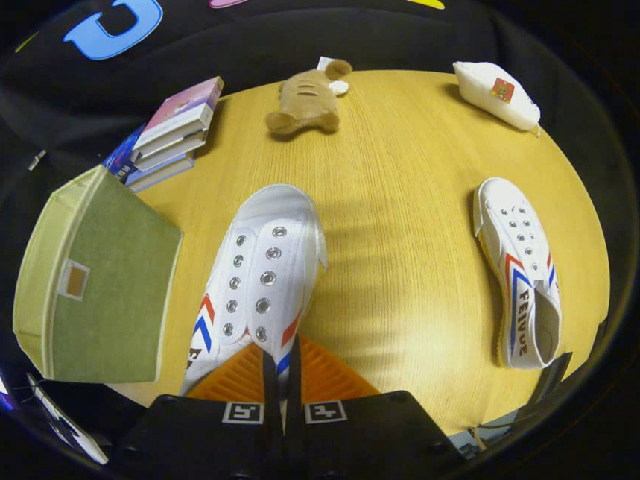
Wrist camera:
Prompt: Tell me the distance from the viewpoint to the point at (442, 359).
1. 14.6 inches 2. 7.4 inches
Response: 2

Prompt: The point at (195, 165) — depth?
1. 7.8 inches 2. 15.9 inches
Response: 2

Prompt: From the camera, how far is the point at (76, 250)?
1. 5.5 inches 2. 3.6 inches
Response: 1

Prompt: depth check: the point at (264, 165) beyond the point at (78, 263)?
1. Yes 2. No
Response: 1

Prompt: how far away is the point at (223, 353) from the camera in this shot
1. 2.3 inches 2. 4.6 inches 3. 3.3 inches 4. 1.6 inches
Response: 2

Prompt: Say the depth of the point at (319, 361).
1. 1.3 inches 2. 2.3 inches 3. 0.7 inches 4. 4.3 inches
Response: 4

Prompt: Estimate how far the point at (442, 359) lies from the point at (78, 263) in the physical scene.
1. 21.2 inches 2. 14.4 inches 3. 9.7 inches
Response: 2

